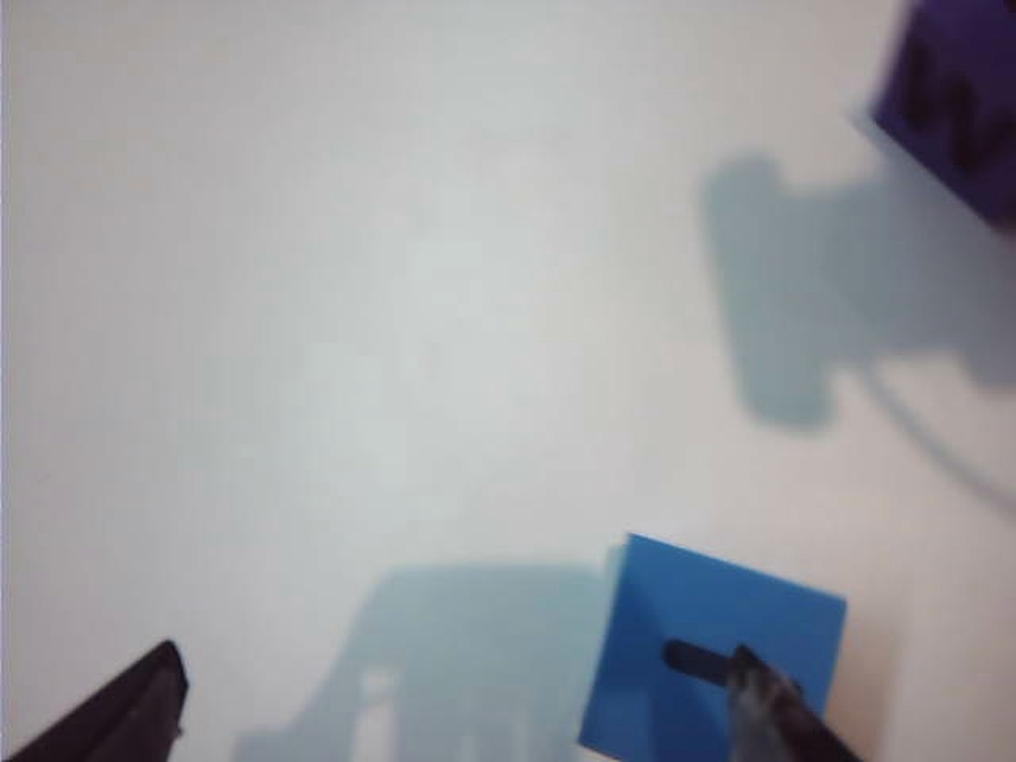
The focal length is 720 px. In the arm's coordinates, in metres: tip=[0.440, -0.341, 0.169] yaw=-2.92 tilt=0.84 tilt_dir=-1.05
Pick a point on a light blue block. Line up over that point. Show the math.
Light blue block: at (715, 651)
Going straight down, the gripper lands at: (588, 640)
Error right in the image ≈ 0.028 m
Error up in the image ≈ -0.001 m
Image right, in the arm's axes = (cos(yaw), sin(yaw)) = (cos(-2.92), sin(-2.92)) = (-0.976, -0.220)
Image up, in the arm's axes = (-sin(yaw), cos(yaw)) = (0.220, -0.976)
Move = error right · image right + error up · image up = 0.028 · (-0.976, -0.220) + (-0.001) · (0.220, -0.976) = (-0.028, -0.005) m
New position = tip + move = (0.440, -0.341) + (-0.028, -0.005) = (0.412, -0.346) m
Distance to move = √((-0.028)² + (-0.005)²) = 0.028 m
Lined up before the move (within 0.02 m)? 0.028 ≥ 0.02, so no
